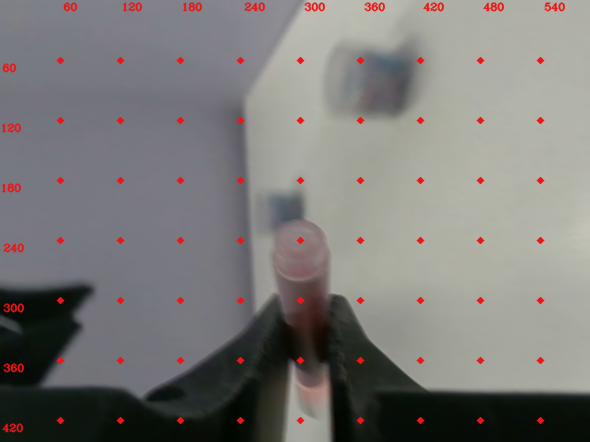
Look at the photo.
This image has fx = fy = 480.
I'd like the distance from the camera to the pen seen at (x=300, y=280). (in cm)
10.0 cm.
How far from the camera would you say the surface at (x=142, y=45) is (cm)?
74.0 cm.
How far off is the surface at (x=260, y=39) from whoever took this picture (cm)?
72.8 cm.
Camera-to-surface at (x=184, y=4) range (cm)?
64.1 cm.
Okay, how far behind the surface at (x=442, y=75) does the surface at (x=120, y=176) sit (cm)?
54.0 cm.
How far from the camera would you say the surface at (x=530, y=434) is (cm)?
3.1 cm.
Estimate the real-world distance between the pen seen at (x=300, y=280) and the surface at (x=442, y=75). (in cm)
30.1 cm.
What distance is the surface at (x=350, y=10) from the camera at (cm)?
49.7 cm.
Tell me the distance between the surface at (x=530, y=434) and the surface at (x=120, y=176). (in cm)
92.8 cm.
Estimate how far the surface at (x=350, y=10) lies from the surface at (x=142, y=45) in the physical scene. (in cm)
37.5 cm.
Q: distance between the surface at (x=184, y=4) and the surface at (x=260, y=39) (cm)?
12.6 cm.
